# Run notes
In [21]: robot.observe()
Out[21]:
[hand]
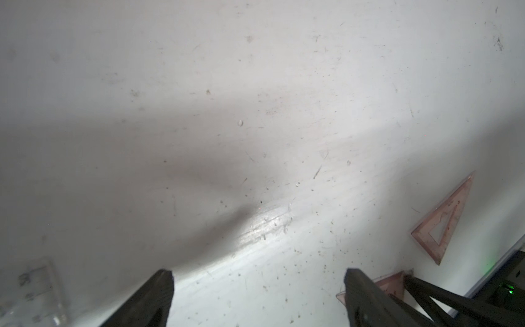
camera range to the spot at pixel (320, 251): 15.8 cm.
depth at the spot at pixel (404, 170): 19.4 cm.
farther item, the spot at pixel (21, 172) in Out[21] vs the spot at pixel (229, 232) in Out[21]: The spot at pixel (229, 232) in Out[21].
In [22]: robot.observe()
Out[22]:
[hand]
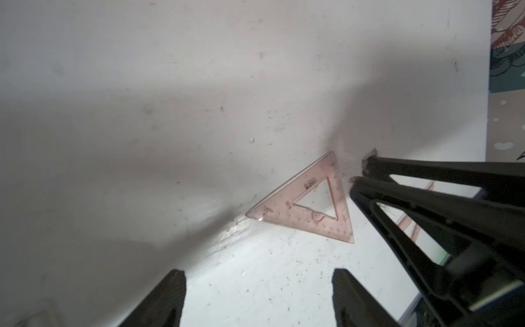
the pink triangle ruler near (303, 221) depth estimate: 15.5 cm.
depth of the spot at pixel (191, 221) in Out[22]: 10.9 cm.
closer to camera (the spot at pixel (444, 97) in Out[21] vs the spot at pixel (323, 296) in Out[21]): The spot at pixel (323, 296) in Out[21].
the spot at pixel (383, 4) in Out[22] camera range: 18.9 cm.
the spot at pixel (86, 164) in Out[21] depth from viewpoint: 9.4 cm.
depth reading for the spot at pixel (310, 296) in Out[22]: 16.6 cm.
